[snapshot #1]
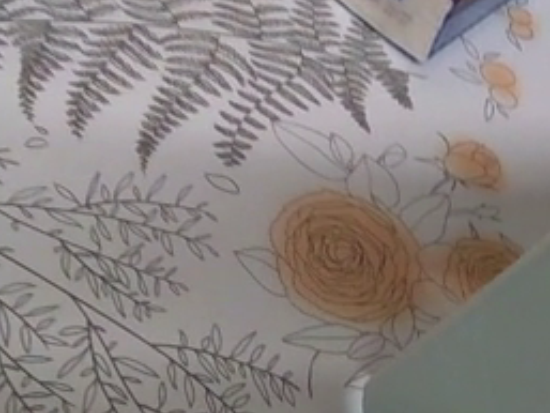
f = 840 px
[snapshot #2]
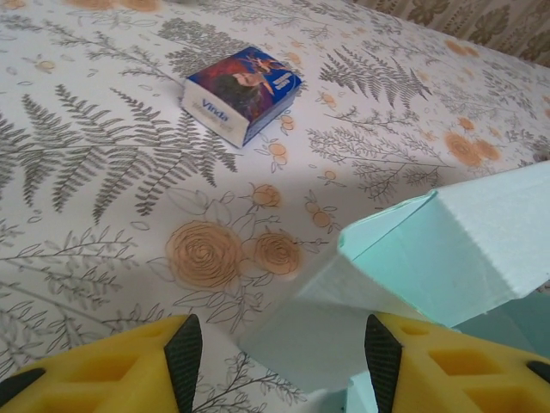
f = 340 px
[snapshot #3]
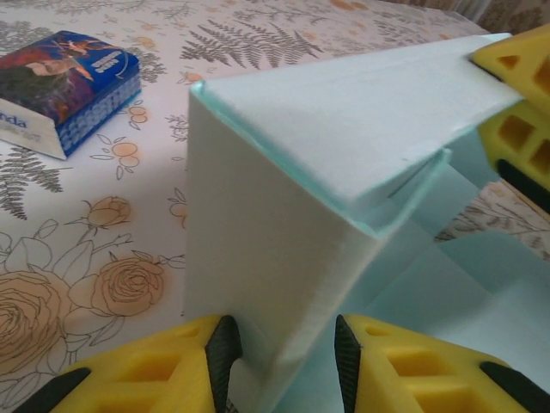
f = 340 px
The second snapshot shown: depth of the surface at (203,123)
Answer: 8.9 inches.
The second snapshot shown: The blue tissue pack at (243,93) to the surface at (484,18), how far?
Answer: 22.2 inches.
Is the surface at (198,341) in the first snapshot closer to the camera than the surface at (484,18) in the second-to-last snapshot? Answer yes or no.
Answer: Yes.
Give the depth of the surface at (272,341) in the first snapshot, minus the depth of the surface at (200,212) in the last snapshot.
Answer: 4.4 inches.
